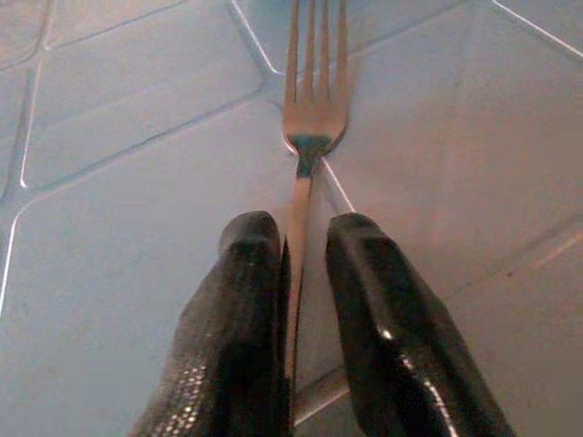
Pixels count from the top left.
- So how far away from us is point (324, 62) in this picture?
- It's about 148mm away.
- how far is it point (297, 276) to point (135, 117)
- I get 103mm.
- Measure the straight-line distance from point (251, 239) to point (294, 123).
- Close to 68mm.
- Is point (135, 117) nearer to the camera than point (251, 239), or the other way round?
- It looks like point (251, 239) is nearer.
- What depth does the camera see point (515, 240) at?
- Looks like 102mm.
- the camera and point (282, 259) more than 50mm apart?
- Yes
